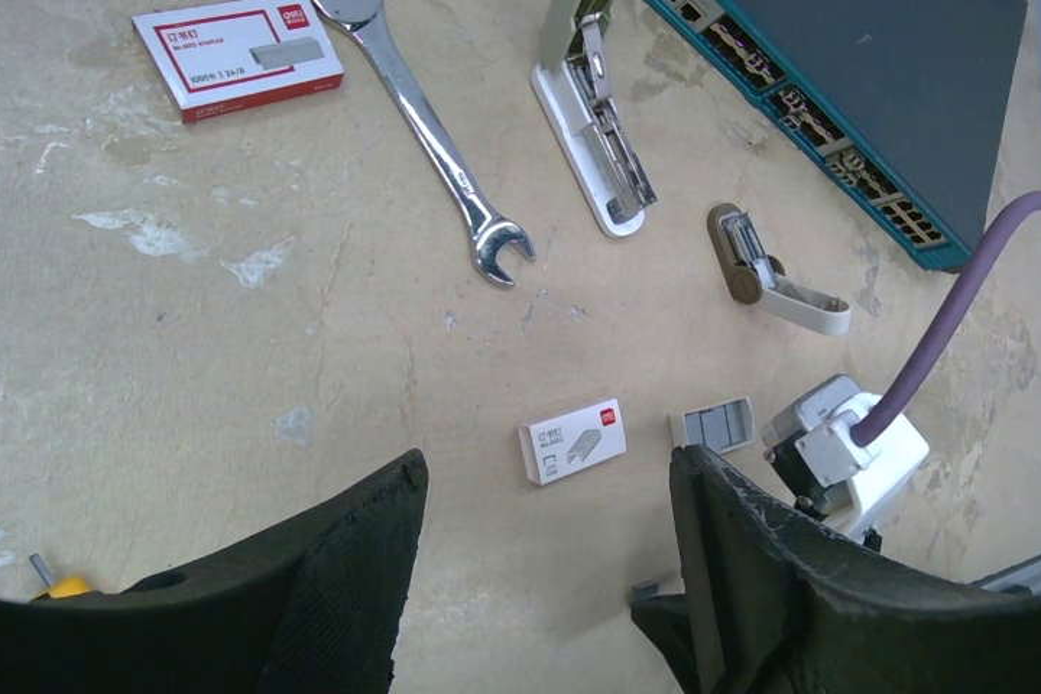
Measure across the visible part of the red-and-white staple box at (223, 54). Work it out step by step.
Actual size ≈ 6.7 cm
Edges: (159, 70), (324, 30)
Apparent size = √((324 - 159)² + (70 - 30)²) = 170 px
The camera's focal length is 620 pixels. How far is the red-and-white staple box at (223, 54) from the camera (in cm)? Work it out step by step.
Distance = focal length × actual size / apparent size = 620 × 6.7 / 170 = 24.4 cm
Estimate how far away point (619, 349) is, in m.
0.36
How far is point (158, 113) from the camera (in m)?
0.25
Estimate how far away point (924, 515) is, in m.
0.51
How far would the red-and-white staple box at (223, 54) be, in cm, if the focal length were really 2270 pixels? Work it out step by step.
Distance = focal length × actual size / apparent size = 2270 × 6.7 / 170 = 89.5 cm
